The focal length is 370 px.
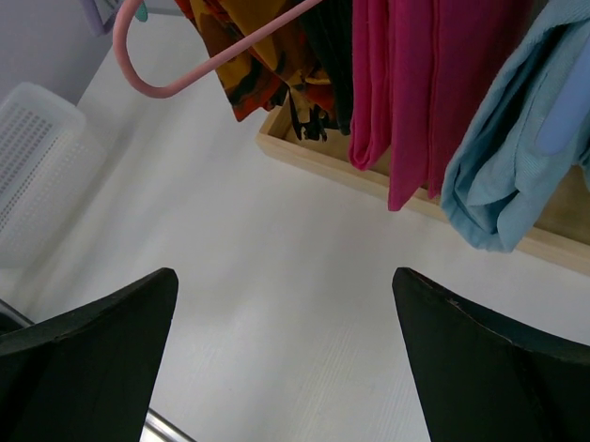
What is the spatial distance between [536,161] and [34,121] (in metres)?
0.928

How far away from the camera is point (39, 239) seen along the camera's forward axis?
26.96 inches

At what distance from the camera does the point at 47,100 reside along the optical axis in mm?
702

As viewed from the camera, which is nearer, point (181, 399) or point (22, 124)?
point (181, 399)

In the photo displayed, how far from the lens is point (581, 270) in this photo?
424 millimetres

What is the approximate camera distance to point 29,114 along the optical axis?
0.777 meters

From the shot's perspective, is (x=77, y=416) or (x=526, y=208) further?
(x=526, y=208)

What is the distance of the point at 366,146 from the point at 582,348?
27.3 cm

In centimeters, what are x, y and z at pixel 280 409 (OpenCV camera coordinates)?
(-1.9, 25.1, 48.3)

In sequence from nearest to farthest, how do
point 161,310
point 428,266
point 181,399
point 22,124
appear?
point 161,310 < point 428,266 < point 181,399 < point 22,124

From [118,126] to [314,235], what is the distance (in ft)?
1.651

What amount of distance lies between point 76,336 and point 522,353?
0.304 feet

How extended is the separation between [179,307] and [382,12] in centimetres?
50.1

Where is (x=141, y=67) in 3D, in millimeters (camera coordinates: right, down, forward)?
(-339, -340, 808)

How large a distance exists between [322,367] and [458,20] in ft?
1.361

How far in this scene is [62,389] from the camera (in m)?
0.076

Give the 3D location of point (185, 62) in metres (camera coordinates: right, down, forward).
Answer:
(-0.229, -0.332, 0.768)

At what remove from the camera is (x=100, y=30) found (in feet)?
0.816

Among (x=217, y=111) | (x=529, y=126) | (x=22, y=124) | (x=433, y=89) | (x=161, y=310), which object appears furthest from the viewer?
(x=22, y=124)

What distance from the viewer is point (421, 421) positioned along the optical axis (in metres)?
0.430

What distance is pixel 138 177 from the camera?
700 millimetres

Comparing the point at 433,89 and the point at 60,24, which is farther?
the point at 60,24

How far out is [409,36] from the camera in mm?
225
